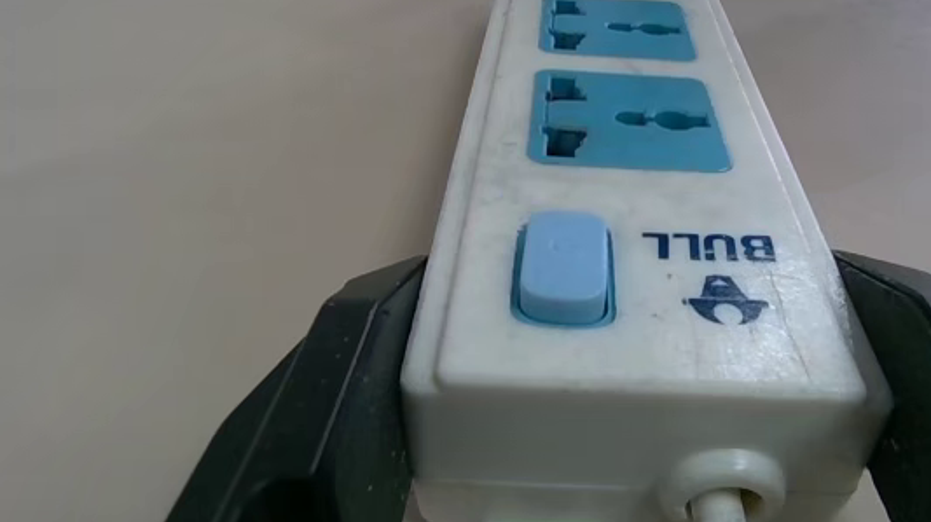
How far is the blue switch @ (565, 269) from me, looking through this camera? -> Somewhere near 8.8 centimeters.
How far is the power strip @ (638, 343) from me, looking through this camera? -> Somewhere near 8.4 centimeters.
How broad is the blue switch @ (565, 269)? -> About 1.2 centimeters across.
